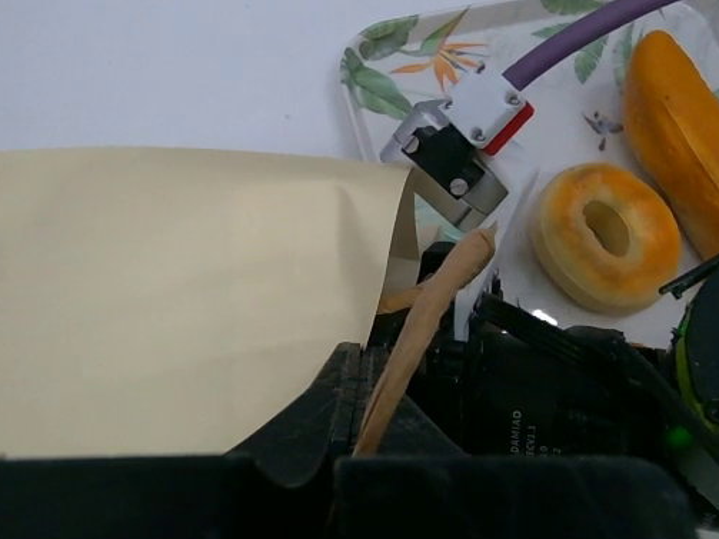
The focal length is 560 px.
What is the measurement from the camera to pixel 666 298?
0.356 m

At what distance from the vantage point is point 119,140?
380 mm

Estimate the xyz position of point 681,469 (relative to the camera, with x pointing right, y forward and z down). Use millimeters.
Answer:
(76, 127, 48)

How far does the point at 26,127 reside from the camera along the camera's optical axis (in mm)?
380

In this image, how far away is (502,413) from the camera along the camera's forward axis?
0.546ft

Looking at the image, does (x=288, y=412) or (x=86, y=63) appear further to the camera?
(x=86, y=63)

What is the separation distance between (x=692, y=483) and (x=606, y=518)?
0.121 meters

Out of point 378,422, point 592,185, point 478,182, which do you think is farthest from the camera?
point 592,185

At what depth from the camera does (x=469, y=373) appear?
0.536ft

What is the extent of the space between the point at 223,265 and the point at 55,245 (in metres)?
0.086

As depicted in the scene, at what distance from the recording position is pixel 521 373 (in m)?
0.168

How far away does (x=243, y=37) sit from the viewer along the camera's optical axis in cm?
40.7

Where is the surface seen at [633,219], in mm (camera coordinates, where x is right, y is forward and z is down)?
(165, 329, -30)

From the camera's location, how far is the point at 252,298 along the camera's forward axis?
20.8 centimetres

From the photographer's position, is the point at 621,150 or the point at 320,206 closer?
the point at 320,206

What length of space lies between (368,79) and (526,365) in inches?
11.27

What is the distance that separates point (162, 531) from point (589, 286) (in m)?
0.323

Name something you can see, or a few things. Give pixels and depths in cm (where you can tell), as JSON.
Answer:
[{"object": "ring bun", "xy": [559, 236]}, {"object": "long loaf", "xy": [702, 143], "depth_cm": 32.6}]
